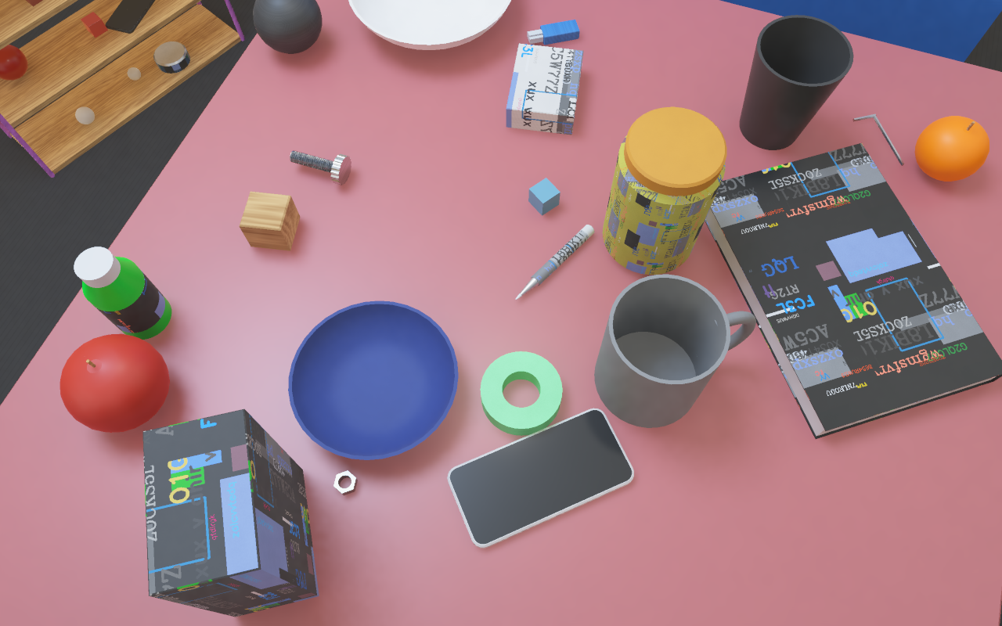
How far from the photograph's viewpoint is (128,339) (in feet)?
2.01

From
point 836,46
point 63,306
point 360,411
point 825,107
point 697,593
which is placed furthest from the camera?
point 63,306

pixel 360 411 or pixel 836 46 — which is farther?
pixel 836 46

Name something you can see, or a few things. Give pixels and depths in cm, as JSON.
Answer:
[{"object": "pen", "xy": [557, 259], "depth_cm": 69.8}, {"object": "nut", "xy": [342, 476], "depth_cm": 61.8}]

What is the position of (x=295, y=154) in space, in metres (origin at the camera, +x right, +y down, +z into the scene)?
(-0.198, -0.153, 0.740)

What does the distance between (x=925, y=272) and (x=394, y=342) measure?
1.543 ft

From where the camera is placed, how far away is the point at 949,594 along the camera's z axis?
1.908 ft

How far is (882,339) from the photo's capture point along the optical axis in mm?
648

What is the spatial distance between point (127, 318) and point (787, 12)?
101.6 centimetres

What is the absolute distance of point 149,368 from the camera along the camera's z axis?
0.61 m

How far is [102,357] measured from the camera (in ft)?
1.94

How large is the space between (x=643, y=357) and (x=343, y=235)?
300 millimetres

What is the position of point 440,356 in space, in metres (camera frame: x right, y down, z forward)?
(-0.051, 0.037, 0.649)

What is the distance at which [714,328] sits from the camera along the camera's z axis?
0.59 m

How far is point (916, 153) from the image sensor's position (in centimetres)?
73.5

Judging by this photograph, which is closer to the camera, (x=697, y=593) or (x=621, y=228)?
(x=697, y=593)

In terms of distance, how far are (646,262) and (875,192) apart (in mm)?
232

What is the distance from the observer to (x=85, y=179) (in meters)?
1.87
